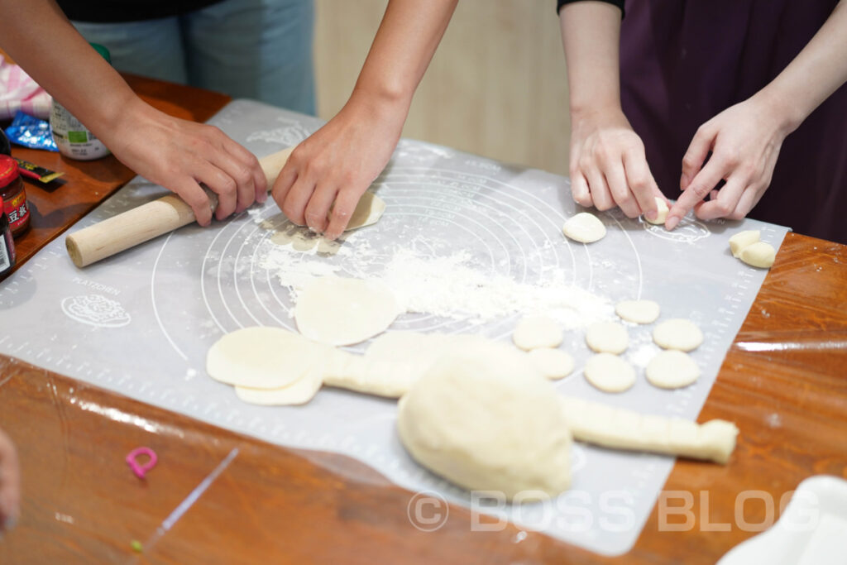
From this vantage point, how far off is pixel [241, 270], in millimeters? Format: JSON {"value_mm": 1060}
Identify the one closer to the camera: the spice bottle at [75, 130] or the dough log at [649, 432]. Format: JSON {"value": "dough log"}
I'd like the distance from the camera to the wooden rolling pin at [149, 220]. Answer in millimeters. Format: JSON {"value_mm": 1072}
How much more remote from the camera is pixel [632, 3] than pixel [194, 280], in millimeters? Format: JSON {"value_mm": 240}
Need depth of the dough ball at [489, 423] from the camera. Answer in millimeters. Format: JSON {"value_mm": 861}
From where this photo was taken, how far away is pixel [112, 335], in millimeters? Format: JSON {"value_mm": 982}
